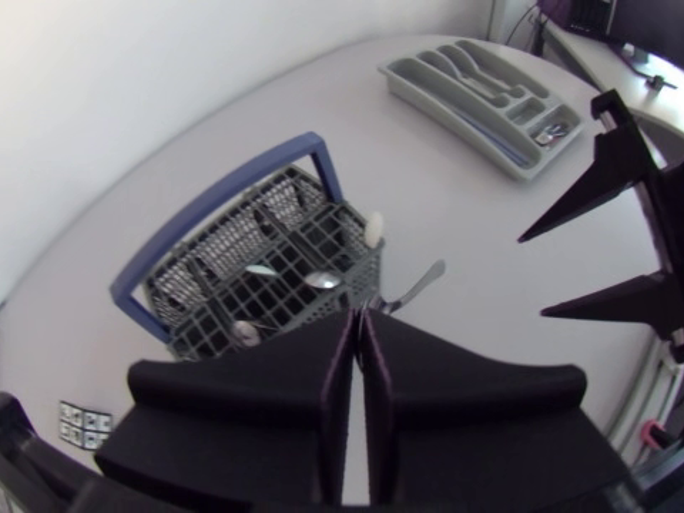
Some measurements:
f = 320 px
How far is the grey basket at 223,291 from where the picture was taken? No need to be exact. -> 28 centimetres
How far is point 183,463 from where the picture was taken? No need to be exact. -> 3 centimetres
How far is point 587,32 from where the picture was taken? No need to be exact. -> 75 centimetres
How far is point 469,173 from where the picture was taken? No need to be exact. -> 47 centimetres
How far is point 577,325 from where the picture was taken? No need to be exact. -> 34 centimetres
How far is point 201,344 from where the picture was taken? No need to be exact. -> 26 centimetres
